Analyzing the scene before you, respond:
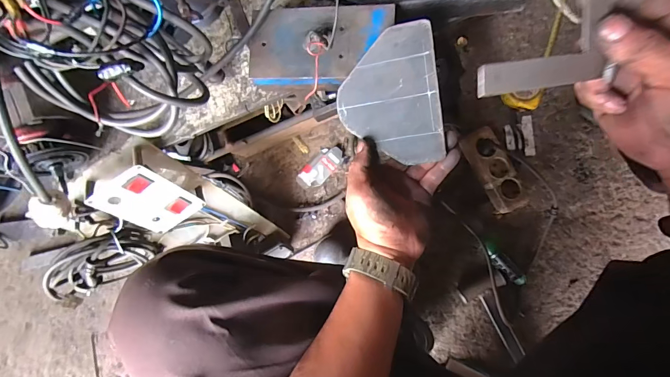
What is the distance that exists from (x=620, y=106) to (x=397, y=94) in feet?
0.619

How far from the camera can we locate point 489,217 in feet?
2.300

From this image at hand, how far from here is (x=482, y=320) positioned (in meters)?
0.691

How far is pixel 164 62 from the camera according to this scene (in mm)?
325

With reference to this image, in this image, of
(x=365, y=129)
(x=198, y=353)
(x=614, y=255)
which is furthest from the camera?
(x=614, y=255)

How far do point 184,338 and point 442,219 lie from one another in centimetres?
53.5

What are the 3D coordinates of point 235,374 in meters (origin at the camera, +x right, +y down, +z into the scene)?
(-0.084, 0.157, 0.307)

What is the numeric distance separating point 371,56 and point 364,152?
0.101 meters

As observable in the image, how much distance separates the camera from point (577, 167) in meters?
0.688

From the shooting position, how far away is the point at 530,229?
68.5cm

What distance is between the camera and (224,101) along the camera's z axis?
46.9 centimetres

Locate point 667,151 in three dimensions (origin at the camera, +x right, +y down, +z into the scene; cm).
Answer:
(23.5, -2.6, 25.6)

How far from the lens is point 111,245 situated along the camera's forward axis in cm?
49.4

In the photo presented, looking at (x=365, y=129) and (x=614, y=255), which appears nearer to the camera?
(x=365, y=129)

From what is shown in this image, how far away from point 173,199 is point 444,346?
1.838ft

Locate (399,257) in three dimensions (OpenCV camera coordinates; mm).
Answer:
(64, 68, 359)

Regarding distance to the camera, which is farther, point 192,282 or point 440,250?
point 440,250

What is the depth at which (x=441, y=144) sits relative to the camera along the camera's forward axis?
14.93 inches

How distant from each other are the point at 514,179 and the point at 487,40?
0.287 meters

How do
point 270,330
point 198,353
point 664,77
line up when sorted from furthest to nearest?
point 270,330
point 198,353
point 664,77

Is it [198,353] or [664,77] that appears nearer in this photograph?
[664,77]

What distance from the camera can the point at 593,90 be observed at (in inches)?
10.60

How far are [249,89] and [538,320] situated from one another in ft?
2.147
